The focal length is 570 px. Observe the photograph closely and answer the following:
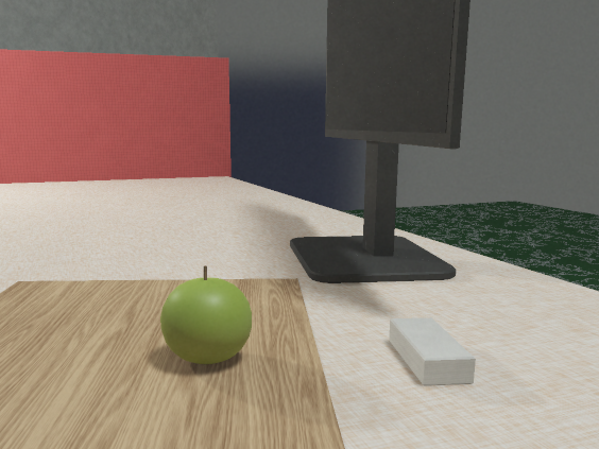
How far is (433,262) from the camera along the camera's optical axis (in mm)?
677

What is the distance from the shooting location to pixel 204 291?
38.3 cm

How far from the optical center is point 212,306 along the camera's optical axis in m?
0.376

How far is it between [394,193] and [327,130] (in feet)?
0.912

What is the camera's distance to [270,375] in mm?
384

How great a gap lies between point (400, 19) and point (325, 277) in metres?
0.269

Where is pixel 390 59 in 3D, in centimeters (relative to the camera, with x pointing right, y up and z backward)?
(9.3, 16.8, -60.2)

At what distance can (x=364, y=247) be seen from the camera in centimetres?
74.9

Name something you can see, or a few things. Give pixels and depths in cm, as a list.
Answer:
- monitor (391, 90): 59.9 cm
- block (431, 351): 38.1 cm

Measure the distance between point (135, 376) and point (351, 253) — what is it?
39.4cm

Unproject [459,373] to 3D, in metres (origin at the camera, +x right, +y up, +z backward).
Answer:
(0.105, -0.098, -0.374)

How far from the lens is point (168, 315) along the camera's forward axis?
381 millimetres

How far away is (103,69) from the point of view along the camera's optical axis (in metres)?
1.739

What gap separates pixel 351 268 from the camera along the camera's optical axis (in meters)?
0.648

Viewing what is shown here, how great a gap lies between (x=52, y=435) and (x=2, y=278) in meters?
0.384
